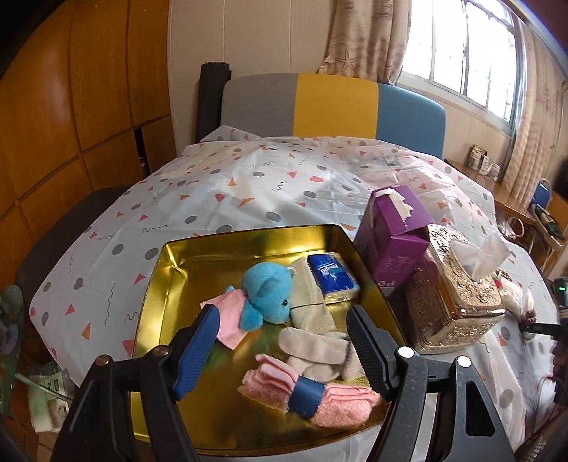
* **estimated 3D distance, the blue plush toy seen at (x=266, y=295) to the gold tray seen at (x=184, y=255):** 18 centimetres
* **camera depth of the pink cloth:** 22 centimetres
* **the blue tissue pack z-depth:** 28 centimetres
